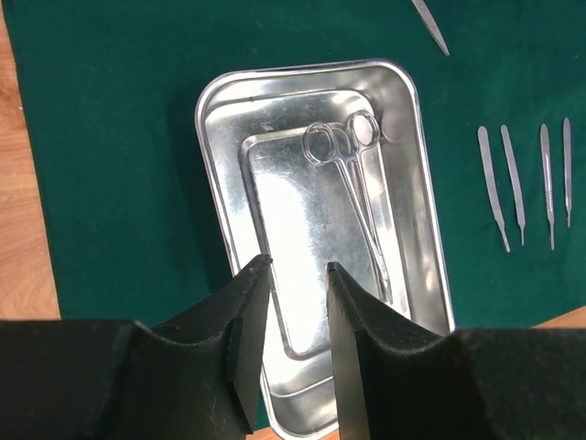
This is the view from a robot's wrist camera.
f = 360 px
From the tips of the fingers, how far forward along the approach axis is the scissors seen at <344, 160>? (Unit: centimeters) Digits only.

14.0

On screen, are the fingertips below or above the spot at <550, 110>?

below

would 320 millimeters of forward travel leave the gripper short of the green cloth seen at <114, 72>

nope

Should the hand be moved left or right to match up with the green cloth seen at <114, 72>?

left

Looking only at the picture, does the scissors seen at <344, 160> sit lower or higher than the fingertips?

higher

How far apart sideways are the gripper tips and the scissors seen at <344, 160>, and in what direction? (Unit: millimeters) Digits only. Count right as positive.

+34

